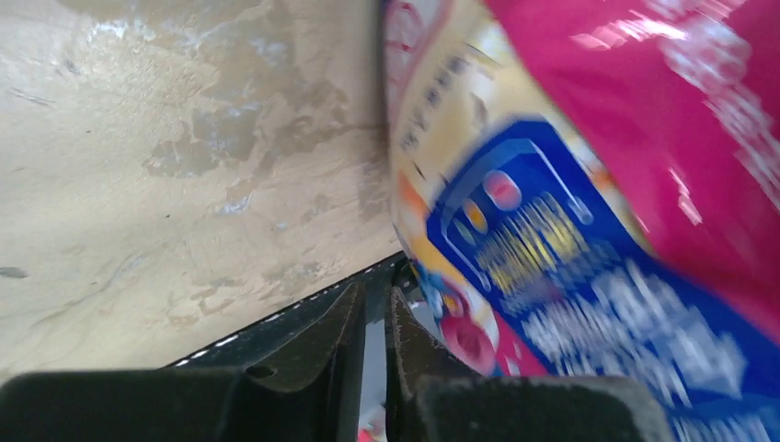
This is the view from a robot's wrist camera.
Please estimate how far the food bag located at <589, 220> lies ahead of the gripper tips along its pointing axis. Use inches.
0.4 in

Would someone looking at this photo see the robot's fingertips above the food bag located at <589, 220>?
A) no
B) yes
A

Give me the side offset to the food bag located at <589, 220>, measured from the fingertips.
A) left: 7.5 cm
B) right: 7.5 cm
B

